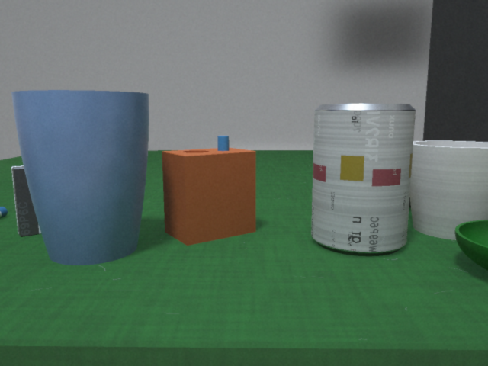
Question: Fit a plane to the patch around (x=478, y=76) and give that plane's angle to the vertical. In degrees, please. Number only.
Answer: 0

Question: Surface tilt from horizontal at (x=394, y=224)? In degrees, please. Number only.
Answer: 90

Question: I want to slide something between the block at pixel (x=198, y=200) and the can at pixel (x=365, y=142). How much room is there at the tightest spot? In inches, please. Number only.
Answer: 2.0

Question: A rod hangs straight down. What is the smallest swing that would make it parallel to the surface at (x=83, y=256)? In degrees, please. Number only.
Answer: 11

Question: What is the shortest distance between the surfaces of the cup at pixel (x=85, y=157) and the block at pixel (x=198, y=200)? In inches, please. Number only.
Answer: 0.8

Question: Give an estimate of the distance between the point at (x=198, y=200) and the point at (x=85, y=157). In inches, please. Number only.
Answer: 3.8

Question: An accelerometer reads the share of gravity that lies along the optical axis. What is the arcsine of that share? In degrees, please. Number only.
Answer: 10

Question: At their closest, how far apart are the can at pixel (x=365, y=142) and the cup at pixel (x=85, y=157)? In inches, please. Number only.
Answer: 4.9

